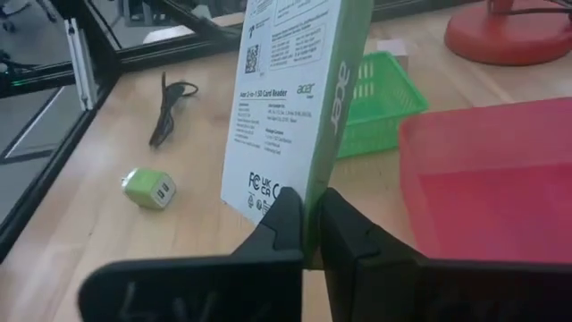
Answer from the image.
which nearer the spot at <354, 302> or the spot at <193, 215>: spot at <354, 302>
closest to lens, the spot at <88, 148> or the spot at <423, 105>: spot at <423, 105>
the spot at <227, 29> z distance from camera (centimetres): 52.2
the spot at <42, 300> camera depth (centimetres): 25.2
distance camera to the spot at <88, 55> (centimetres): 49.0
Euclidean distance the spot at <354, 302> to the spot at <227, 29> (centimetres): 54.4
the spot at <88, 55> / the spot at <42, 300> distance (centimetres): 40.4
